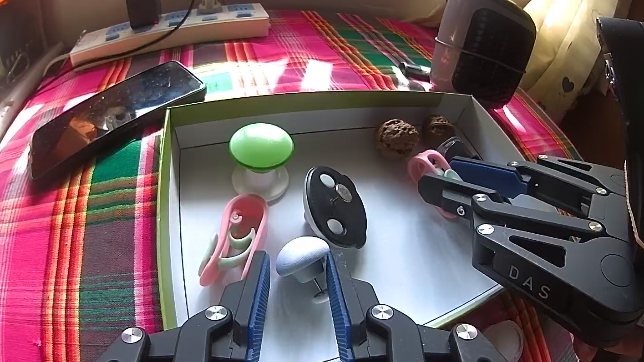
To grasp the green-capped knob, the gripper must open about three centimetres.
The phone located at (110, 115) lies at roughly eighteen centimetres from the camera.
